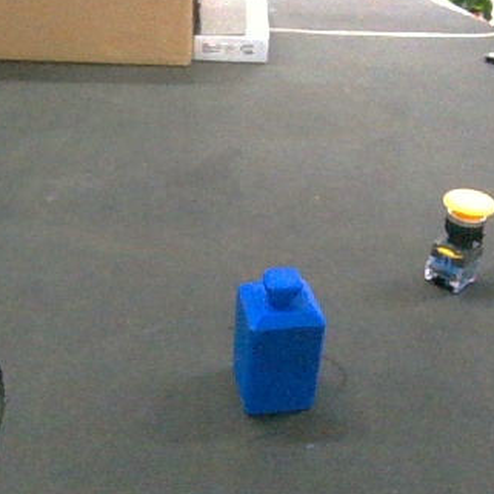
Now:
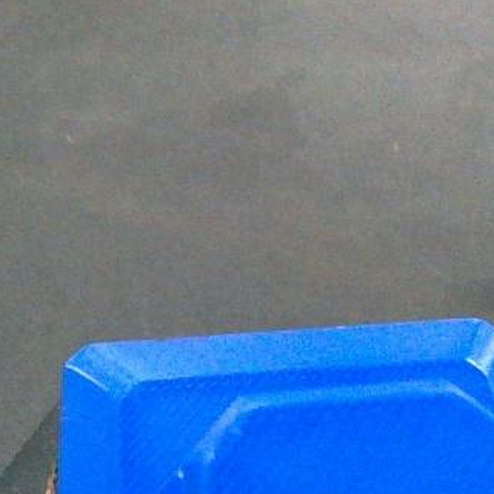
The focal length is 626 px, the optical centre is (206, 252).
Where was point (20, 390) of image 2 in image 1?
[31, 367]
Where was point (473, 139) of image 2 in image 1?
[377, 191]
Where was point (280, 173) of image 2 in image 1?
[227, 217]
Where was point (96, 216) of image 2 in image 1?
[78, 251]
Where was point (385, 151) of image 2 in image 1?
[309, 201]
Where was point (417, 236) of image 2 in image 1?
[338, 255]
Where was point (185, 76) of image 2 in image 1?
[142, 154]
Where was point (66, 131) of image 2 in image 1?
[46, 194]
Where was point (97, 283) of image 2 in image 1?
[86, 295]
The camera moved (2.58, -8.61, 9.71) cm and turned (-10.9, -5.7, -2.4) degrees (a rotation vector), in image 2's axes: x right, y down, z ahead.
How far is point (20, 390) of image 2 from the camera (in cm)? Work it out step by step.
In image 1: (31, 367)
Lens distortion: small
Without the rotation = (31, 367) rotated by (10.9, 5.7, 2.4) degrees = (97, 240)
Disparity in y = 240 − 390 = -150 px
Pixels from centre = 240 − 252 = -12 px
Depth = (focal length × move down − pixels from centre × move ahead) / disparity = (626 × (-8.61) − (-12) × 9.71) / (-150) = (-5389.86 − (-116.52)) / (-150) = -5273.34 / (-150) = 35.2 cm
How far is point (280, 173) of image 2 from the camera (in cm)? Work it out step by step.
In image 1: (227, 217)
Lens distortion: small
Without the rotation = (227, 217) rotated by (10.9, 5.7, 2.4) degrees = (296, 96)
Disparity in y = 96 − 173 = -77 px
Pixels from centre = 96 − 252 = -156 px
Depth = (focal length × move down − pixels from centre × move ahead) / disparity = (626 × (-8.61) − (-156) × 9.71) / (-77) = (-5389.86 − (-1514.76)) / (-77) = -3875.1 / (-77) = 50.3 cm
